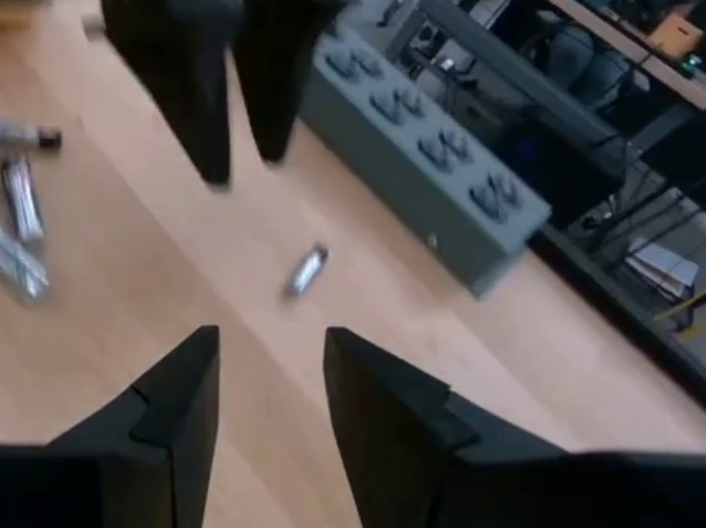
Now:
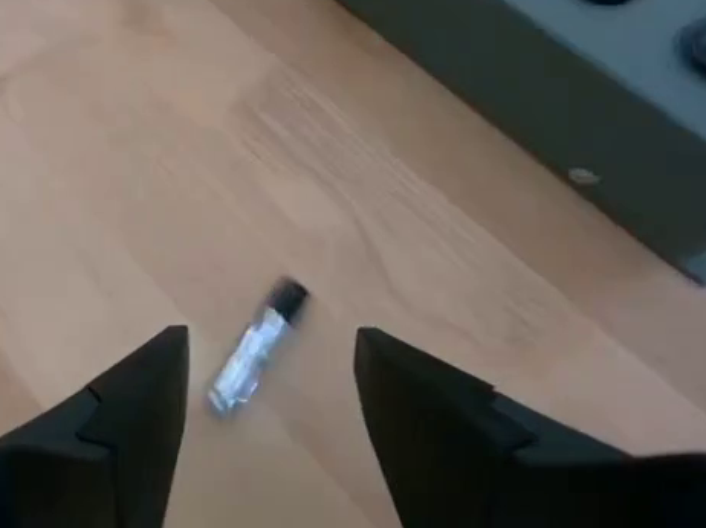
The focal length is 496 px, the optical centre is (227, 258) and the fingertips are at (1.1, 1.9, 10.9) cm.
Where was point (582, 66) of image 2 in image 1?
[437, 190]
